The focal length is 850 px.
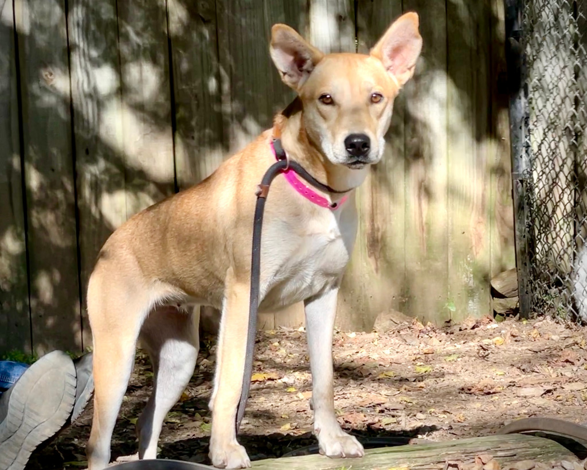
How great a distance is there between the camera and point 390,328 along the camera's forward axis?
6.48m

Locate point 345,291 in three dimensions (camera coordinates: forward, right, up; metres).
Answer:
(6.43, 0.39, -0.42)

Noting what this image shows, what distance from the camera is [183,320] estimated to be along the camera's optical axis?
15.1ft

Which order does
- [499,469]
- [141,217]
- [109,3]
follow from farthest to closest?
1. [109,3]
2. [141,217]
3. [499,469]

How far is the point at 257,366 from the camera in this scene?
6.05m

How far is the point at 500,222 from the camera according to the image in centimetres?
653

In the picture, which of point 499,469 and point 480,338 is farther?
point 480,338

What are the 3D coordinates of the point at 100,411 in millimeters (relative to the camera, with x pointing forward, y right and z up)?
(4141, -939, -857)

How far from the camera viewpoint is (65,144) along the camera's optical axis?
593 centimetres

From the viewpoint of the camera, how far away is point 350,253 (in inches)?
160

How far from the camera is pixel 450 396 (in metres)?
5.33

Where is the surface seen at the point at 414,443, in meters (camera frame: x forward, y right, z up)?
(4.11, 0.58, -1.01)

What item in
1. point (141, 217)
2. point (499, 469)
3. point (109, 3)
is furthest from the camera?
point (109, 3)

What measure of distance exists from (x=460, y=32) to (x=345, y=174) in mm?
2821

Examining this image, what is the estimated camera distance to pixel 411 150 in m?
6.38

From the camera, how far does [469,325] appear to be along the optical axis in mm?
6492

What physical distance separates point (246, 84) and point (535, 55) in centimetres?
213

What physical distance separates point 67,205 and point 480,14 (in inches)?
130

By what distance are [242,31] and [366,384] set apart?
2.60 meters

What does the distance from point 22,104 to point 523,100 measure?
3568 mm

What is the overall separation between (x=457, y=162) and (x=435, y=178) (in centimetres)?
20

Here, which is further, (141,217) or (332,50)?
(332,50)

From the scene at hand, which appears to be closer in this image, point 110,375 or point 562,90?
point 110,375
